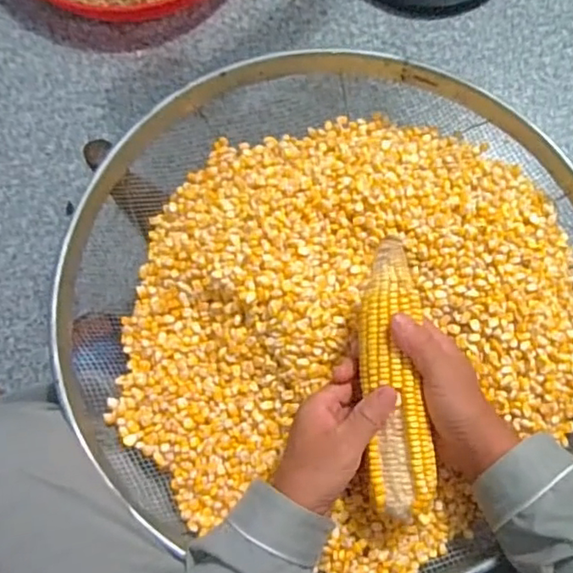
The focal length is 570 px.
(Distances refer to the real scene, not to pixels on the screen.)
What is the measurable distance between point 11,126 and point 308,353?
2.559 feet

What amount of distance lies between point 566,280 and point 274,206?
0.290 metres

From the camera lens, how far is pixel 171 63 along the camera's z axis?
1.064 metres

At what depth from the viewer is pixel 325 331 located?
50.9 centimetres

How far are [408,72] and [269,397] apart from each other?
1.164ft

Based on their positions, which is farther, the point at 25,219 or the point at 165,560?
the point at 25,219

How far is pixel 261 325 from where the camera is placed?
0.521m

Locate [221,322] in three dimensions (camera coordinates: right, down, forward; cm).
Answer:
(-5.5, 3.9, 54.7)

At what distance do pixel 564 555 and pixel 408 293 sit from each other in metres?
0.221

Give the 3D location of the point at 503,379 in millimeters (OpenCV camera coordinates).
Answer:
(199, 87, 489)

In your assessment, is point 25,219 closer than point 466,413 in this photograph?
No

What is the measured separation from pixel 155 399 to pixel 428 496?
0.262 metres

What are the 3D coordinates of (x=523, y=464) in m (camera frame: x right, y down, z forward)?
(0.177, 0.133, 0.389)

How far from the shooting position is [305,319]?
507mm

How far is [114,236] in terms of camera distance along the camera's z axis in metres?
0.987

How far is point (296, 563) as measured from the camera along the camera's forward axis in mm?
388

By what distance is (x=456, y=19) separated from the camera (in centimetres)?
104.1

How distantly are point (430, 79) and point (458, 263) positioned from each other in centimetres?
19.7

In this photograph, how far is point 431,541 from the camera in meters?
0.455

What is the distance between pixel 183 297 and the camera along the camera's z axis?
56.8cm
